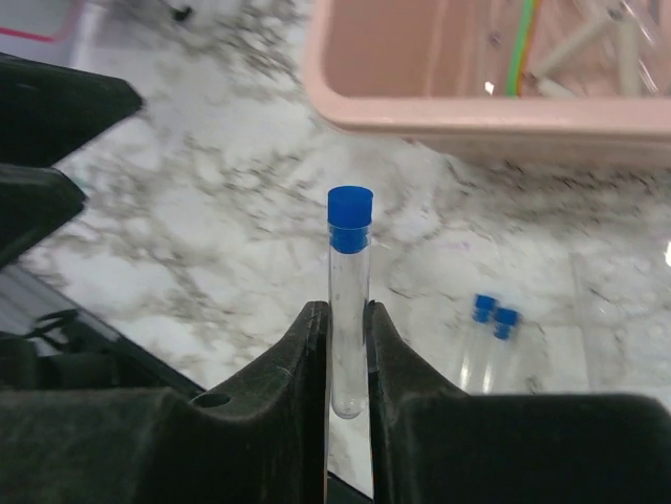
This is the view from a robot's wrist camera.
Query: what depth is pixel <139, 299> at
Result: 18.8 in
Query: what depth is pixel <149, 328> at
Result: 18.4 in
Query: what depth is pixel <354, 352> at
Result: 5.9 in
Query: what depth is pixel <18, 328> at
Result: 23.5 in
